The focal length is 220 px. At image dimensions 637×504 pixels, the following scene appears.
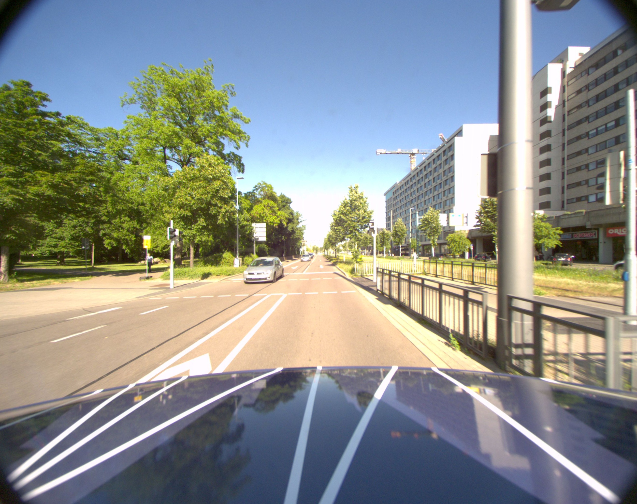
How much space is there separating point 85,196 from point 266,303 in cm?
1530

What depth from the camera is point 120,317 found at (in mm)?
6535

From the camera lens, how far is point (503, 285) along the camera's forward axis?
2716mm

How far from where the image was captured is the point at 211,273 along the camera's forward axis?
15918 millimetres

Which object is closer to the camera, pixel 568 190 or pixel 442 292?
pixel 442 292

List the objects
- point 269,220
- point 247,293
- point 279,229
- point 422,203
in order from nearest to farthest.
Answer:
1. point 247,293
2. point 269,220
3. point 279,229
4. point 422,203

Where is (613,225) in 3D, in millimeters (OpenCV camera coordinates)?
(36661, -3585, 27929)

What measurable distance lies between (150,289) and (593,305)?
58.0 feet

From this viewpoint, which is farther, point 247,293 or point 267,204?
point 267,204

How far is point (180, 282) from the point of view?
1447 cm

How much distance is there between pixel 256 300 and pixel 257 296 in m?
0.97

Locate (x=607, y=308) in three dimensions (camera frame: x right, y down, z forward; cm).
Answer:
(815, 152, 633)

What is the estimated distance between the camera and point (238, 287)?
1182 cm

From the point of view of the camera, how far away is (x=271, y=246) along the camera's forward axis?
157 ft

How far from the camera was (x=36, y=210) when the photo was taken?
13.0 metres

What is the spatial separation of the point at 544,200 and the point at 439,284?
172 ft

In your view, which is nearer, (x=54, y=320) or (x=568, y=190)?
(x=54, y=320)

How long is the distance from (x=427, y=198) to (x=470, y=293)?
73.7m

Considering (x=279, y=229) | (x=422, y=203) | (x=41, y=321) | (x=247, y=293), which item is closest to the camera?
(x=41, y=321)

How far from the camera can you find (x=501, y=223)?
276 cm

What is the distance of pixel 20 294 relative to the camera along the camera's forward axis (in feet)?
35.5

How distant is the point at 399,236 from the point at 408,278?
2949 cm

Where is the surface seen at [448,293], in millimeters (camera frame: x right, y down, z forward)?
(4939, 1488, 8597)
